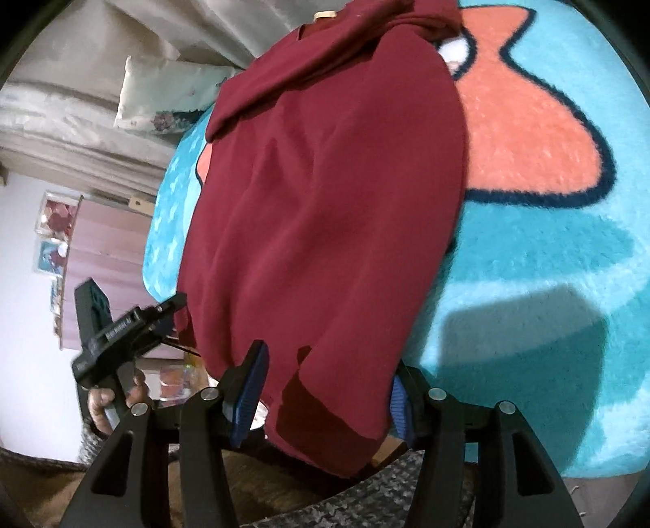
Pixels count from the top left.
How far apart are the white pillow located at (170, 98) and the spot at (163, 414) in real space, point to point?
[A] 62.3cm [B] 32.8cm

[A] 62.3cm

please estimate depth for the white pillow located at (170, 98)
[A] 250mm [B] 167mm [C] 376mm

[C] 376mm

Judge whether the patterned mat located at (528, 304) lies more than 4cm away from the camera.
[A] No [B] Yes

[B] Yes

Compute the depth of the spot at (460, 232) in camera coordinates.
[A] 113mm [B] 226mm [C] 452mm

[A] 113mm

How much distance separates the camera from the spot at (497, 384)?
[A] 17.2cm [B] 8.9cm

[B] 8.9cm

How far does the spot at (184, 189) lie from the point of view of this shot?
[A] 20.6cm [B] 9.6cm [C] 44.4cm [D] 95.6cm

[C] 44.4cm

